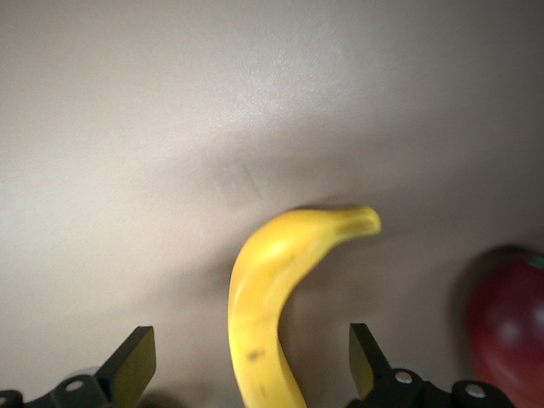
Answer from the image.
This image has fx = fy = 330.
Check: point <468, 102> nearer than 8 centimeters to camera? Nope
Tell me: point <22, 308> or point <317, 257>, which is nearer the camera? Going with point <317, 257>.
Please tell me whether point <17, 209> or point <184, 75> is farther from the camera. I think point <17, 209>.
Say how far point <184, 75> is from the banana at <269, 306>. The distance is about 14 centimeters.
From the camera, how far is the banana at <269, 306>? 19 centimeters, roughly.
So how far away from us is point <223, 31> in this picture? Somewhere near 18 centimeters.
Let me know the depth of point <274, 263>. About 19 centimeters.
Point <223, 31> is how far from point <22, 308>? roughly 25 centimeters
